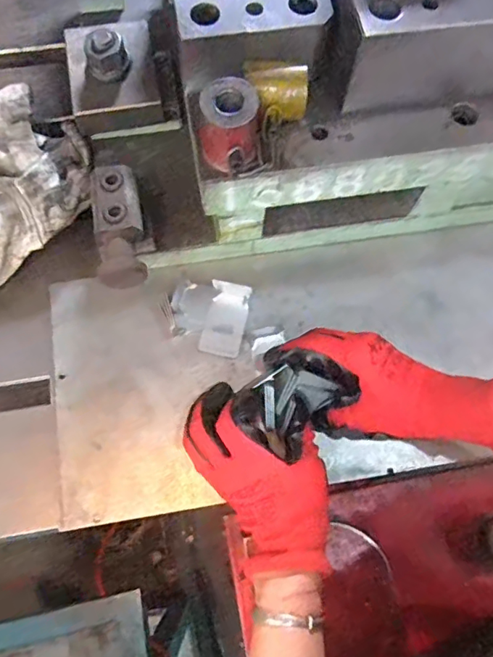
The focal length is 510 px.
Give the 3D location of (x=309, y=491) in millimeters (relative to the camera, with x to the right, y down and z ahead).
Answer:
(47, 120, 375)

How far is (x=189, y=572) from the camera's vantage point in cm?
134.9

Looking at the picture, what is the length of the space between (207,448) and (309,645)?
14.7 centimetres

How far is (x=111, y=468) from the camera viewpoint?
0.430m

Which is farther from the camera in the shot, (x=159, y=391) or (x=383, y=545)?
(x=383, y=545)

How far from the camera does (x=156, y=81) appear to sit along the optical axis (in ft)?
1.565

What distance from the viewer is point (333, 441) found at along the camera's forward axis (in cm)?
44.1

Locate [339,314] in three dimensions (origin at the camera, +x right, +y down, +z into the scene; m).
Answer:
(0.086, -0.013, 0.471)

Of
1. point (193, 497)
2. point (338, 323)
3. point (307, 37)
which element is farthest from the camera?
point (338, 323)

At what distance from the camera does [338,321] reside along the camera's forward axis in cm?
46.9

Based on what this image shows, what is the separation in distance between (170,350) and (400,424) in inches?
8.15

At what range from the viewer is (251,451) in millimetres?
366

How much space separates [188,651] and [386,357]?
0.971 metres

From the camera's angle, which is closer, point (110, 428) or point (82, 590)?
point (110, 428)

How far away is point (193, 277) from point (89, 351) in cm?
11.5

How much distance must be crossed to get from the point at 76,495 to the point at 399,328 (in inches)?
12.58

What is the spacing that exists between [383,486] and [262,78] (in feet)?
1.329

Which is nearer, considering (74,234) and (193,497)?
(193,497)

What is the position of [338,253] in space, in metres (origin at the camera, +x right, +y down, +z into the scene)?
(0.091, -0.074, 0.497)

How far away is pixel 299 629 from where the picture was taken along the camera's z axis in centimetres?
34.2

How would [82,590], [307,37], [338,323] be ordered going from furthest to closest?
[82,590] > [338,323] > [307,37]

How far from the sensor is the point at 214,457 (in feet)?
1.227

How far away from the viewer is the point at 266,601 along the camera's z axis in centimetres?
35.5
